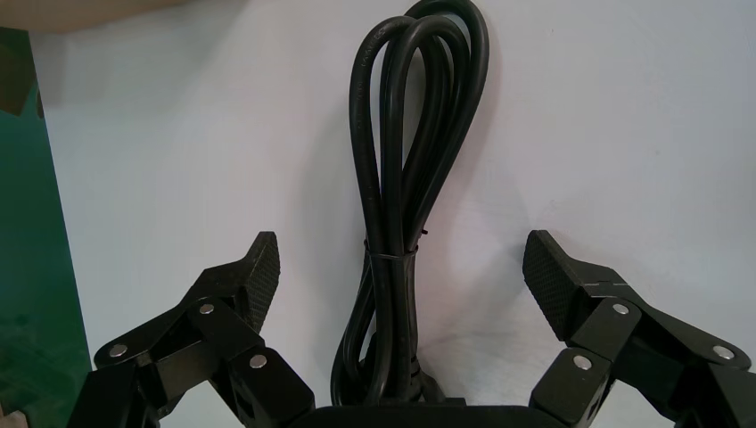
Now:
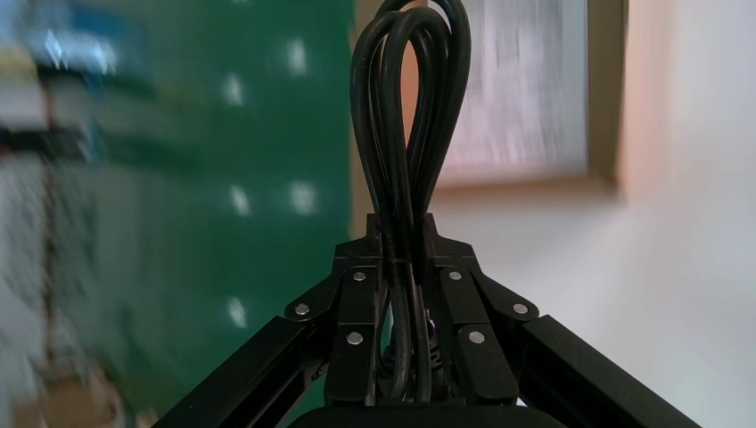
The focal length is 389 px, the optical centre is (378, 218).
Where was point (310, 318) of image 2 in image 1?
on the gripper
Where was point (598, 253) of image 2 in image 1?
[252, 33]
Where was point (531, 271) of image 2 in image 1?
[190, 74]
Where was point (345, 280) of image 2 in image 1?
on the gripper
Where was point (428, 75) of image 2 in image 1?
moved
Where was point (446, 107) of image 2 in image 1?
moved
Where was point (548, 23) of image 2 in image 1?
out of view
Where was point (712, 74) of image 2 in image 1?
out of view
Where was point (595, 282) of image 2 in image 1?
[252, 75]
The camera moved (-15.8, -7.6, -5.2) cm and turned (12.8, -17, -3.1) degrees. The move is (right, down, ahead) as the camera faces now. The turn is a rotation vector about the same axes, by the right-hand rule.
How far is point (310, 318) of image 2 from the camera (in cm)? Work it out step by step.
Same point in image 1: it moves with the camera, so can't triangulate
Depth by eye ≈ 10.4 cm
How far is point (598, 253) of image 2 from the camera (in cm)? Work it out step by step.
Same point in image 1: (252, 33)
Lens distortion: small
With the camera's turn undone = (252, 33) rotated by (-12.8, 17, 3.1) degrees = (383, 134)
Disparity in x = 383 − 598 = -215 px
Pixels from centre = 383 − 378 = 5 px
Depth = (focal length × move right − pixels from centre × move ahead) / disparity = (389 × (-15.8) − 5 × (-5.2)) / (-215) = (-6146.2 − (-26)) / (-215) = -6120.2 / (-215) = 28.5 cm
